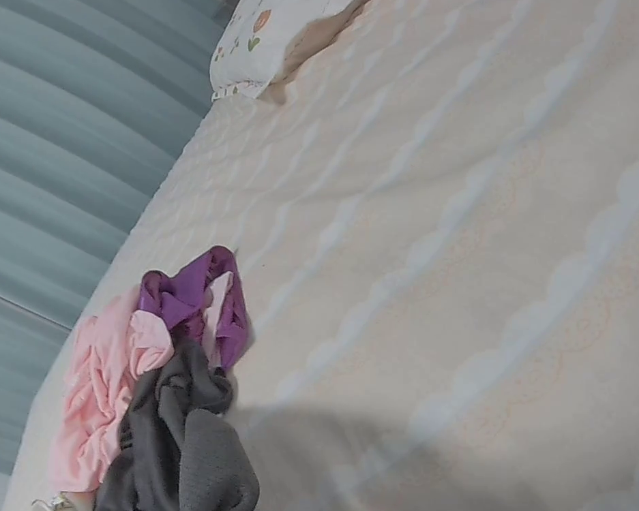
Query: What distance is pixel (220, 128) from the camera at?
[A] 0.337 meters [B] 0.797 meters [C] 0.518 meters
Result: [B] 0.797 meters
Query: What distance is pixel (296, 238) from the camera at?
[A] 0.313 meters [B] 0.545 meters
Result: [A] 0.313 meters
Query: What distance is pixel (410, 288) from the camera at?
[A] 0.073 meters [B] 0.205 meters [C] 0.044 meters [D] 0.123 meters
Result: [B] 0.205 meters
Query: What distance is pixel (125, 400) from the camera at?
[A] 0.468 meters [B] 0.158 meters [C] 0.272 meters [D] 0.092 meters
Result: [C] 0.272 meters
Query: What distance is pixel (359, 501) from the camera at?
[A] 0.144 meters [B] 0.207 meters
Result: [A] 0.144 meters
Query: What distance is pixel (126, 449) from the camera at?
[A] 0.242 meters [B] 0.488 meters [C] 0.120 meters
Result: [A] 0.242 meters
